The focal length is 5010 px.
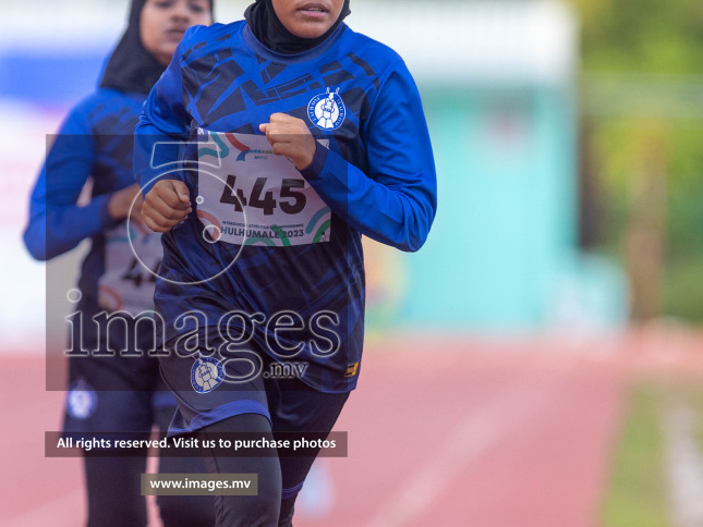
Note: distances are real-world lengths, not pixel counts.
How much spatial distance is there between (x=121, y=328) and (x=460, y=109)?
6124 centimetres

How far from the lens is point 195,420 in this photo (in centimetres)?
1105

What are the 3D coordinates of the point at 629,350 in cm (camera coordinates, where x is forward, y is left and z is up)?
(6958, -385, -120)

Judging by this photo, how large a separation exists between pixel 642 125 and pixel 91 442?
64.8 m

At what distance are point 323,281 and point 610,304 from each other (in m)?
62.9

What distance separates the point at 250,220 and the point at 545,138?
6351 centimetres

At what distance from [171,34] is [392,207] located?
319 cm

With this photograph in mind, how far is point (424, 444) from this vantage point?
131 ft

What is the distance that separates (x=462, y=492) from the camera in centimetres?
3202

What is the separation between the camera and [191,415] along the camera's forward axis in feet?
36.4

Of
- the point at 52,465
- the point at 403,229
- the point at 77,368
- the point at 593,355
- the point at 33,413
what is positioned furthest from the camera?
the point at 593,355

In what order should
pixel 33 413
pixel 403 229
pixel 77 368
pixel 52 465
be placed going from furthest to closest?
1. pixel 33 413
2. pixel 52 465
3. pixel 77 368
4. pixel 403 229

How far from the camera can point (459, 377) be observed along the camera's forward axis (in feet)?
191

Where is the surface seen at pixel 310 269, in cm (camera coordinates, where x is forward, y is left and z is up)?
(1107, 9, -1)

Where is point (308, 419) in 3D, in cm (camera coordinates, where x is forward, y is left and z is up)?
(1125, 10, -35)

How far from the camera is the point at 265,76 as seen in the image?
36.2 ft

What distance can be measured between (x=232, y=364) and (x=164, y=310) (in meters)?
0.35

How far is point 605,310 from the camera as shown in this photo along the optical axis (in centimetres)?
7371

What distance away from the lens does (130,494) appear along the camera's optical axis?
44.4 feet

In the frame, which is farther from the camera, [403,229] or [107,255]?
[107,255]

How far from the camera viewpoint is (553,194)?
74.3 meters

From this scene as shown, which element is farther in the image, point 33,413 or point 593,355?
point 593,355

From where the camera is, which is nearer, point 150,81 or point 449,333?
point 150,81
